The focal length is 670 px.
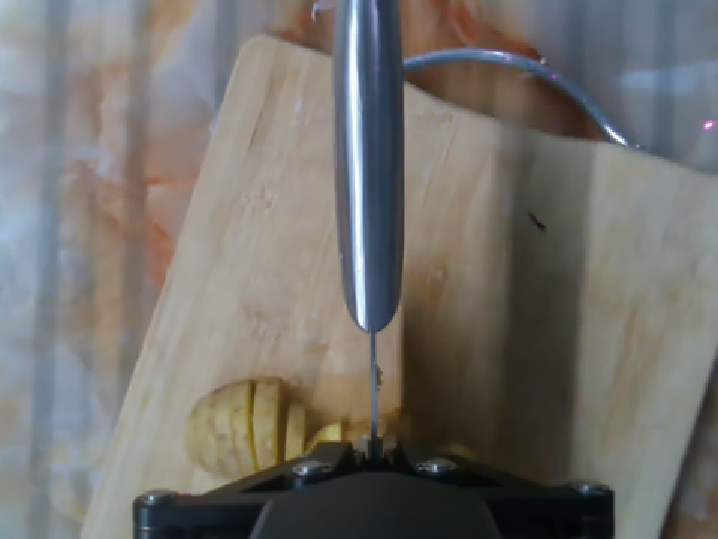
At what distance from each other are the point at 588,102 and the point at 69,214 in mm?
242

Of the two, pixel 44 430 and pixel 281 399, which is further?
pixel 44 430

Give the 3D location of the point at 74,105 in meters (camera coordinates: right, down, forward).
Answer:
(-0.131, -0.076, 0.318)

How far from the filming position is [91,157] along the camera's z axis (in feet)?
1.04

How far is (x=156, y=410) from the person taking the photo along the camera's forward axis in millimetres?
298

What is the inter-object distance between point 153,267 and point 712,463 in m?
0.27

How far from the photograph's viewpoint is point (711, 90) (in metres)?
0.30

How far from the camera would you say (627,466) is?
0.28 metres

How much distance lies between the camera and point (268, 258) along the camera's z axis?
0.29 metres

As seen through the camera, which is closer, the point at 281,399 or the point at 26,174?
the point at 281,399

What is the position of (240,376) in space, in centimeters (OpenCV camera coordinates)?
(-5.1, 4.6, 29.6)

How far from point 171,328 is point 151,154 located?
3.21 inches

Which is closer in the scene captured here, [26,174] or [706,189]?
[706,189]

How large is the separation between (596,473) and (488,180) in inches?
5.22

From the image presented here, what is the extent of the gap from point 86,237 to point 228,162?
7.9cm

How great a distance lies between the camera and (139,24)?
0.32 metres

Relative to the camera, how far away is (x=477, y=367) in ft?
0.94

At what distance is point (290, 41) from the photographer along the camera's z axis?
12.24 inches

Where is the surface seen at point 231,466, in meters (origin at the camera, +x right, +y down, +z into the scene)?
(-0.052, 0.080, 0.280)

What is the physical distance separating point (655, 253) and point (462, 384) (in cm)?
9.8

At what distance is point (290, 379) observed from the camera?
294 mm
